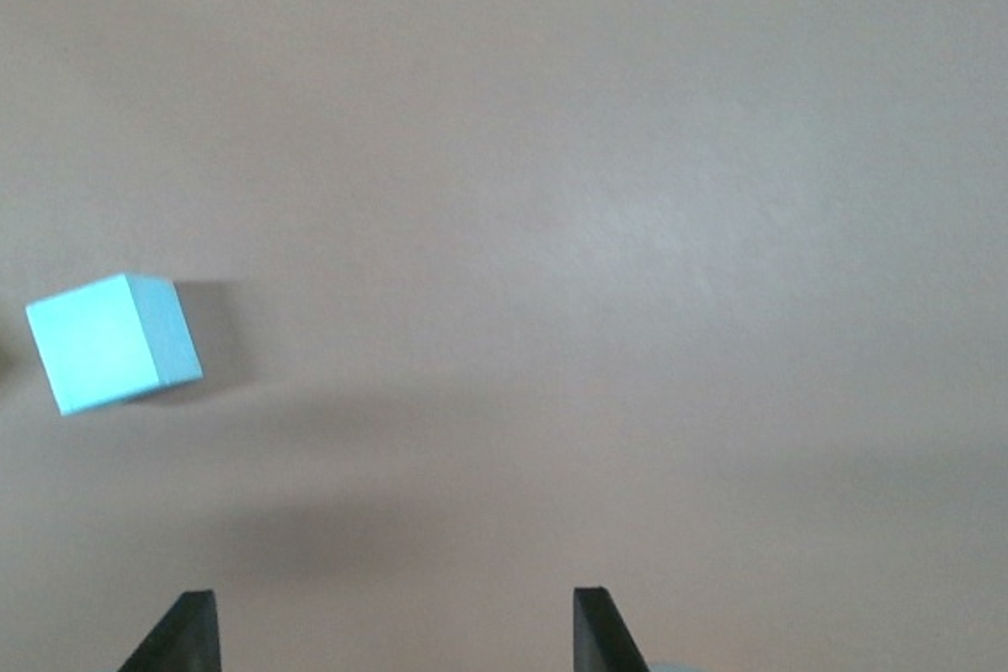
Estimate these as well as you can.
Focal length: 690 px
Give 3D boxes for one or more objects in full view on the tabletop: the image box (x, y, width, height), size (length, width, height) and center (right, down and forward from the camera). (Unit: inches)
- light blue cube: [27, 275, 176, 140], [2.5, 2.5, 2.3], [-8.3, 0.1, 14.5] in

